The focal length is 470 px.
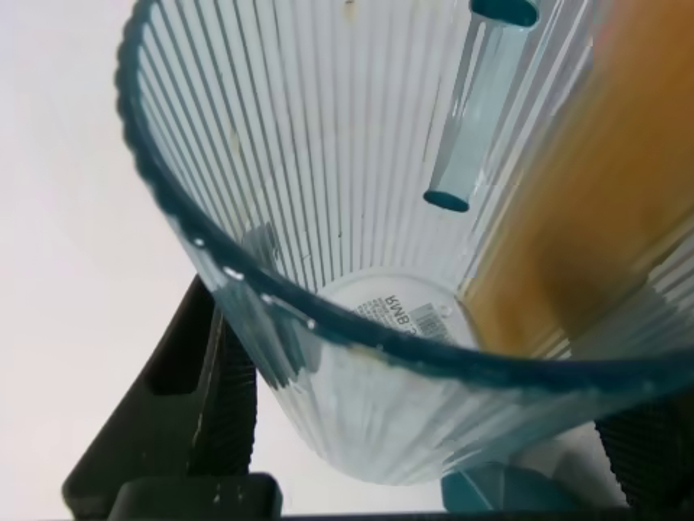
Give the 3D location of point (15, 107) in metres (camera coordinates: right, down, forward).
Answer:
(-0.233, -0.108, 0.341)

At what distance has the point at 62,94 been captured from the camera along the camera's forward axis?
1.116ft

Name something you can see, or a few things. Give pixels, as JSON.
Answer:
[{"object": "cup", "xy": [354, 188]}]

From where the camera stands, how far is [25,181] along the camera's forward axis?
0.35 metres

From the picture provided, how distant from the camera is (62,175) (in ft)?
1.15

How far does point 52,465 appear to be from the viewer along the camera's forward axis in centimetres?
37.7

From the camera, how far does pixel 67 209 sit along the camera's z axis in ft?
1.16

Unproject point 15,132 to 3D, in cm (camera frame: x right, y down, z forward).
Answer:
(-23.5, -9.1, 34.3)

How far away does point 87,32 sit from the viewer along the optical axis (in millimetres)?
333

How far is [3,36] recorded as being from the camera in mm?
335

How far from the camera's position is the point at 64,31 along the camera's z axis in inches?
13.13

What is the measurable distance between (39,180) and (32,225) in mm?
33
